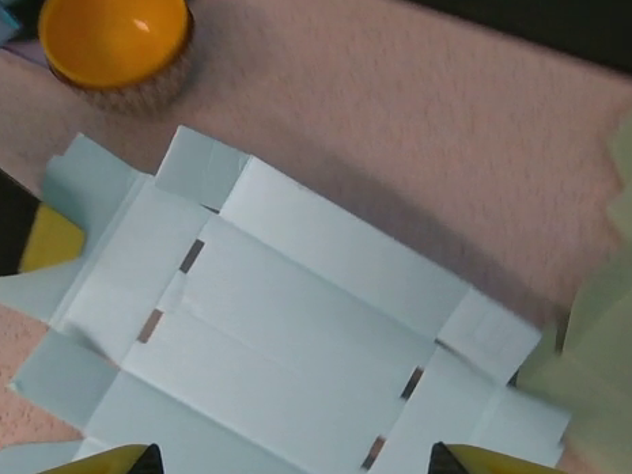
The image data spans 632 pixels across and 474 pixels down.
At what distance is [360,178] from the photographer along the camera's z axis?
41.5 centimetres

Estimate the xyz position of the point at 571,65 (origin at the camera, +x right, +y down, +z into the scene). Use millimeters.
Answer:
(215, -144, 468)

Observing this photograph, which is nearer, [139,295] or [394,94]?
[139,295]

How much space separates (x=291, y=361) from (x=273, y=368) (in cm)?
1.1

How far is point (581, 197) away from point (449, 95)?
5.27 inches

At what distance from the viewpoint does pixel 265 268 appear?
0.954 ft

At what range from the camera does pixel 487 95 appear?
455mm

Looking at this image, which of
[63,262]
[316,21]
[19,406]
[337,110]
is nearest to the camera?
[63,262]

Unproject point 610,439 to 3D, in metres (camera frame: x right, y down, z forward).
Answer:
(0.173, 0.119, 0.312)

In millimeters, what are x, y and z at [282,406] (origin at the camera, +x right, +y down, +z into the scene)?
(-19, 95, 290)

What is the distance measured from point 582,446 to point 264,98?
1.143ft

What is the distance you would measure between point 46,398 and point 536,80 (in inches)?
17.12

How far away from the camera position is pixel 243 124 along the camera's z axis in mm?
449

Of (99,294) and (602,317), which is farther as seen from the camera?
(602,317)

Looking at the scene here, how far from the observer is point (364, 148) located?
430 millimetres

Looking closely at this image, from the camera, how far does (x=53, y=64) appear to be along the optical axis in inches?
15.42

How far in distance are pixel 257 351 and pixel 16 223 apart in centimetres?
13.7

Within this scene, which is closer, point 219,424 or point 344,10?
point 219,424

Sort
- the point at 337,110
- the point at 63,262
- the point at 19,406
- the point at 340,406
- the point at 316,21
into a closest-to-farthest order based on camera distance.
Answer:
the point at 63,262
the point at 340,406
the point at 19,406
the point at 337,110
the point at 316,21

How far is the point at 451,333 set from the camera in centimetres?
30.0

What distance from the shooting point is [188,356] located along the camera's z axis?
0.934 feet

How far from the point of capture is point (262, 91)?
467mm

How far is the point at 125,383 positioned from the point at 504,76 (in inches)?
15.20
